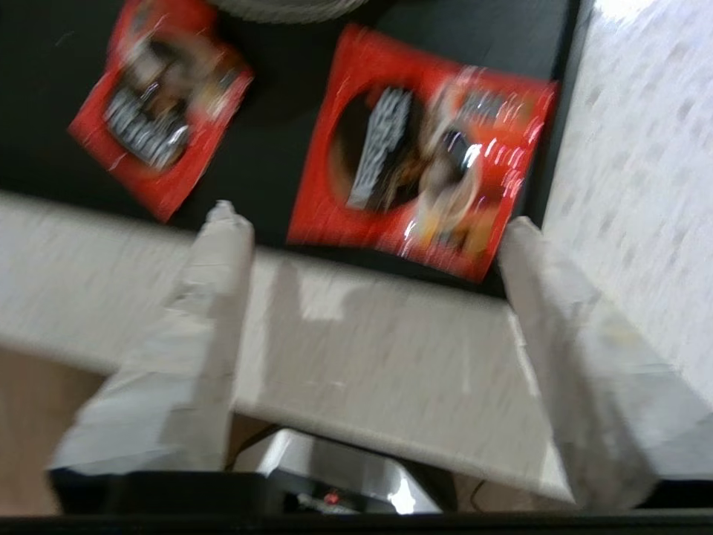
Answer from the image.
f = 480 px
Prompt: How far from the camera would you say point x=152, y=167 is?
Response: About 193mm from the camera.

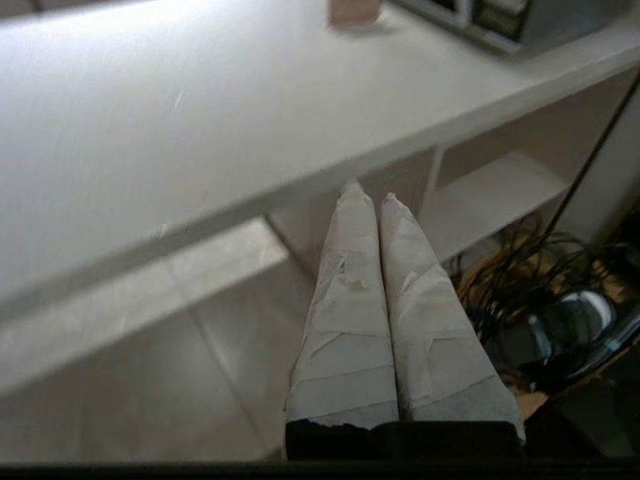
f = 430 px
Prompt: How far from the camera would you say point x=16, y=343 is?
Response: About 1262mm from the camera.

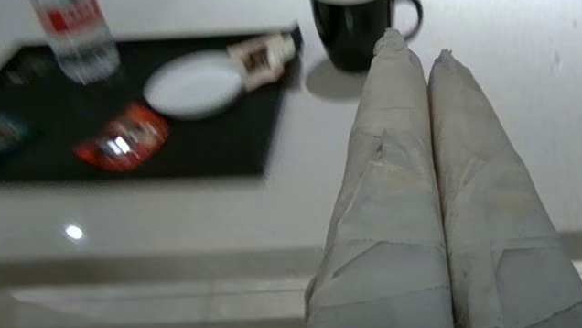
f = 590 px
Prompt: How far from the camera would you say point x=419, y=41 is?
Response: About 657mm from the camera.

